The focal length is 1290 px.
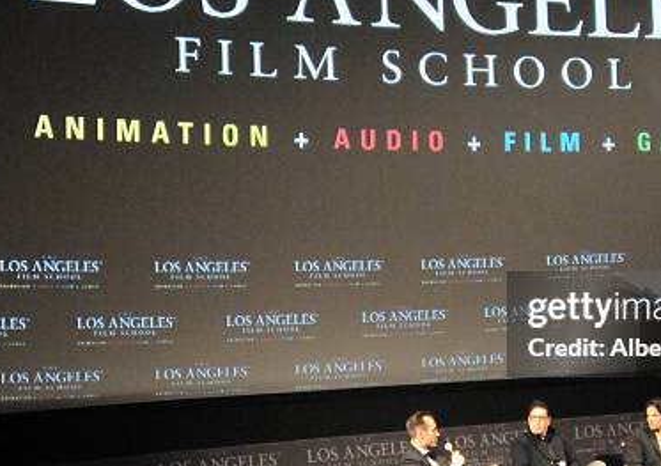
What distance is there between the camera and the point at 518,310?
7.40 meters

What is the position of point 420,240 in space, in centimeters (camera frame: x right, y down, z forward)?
(51, 4, 727)

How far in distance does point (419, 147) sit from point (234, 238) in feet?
3.91

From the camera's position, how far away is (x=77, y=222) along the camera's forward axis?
6.63 metres

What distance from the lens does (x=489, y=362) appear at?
24.3 ft

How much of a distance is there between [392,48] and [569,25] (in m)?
1.13

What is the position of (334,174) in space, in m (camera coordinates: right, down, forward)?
(0.02, -0.32, 7.13)

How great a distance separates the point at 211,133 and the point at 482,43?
170cm

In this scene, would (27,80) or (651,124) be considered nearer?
(27,80)

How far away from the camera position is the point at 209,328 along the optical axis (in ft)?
22.5

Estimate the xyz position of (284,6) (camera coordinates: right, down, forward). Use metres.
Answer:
(-0.25, -1.24, 7.04)

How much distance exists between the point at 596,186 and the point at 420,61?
4.28ft

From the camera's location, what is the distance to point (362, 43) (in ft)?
23.6

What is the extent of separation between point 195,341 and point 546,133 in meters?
2.38

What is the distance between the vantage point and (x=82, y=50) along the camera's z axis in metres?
6.65

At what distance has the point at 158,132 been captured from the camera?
6.79 metres

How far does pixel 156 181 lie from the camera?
6.79 metres

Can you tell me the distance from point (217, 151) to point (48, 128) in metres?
0.88

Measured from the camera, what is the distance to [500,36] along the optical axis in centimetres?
745
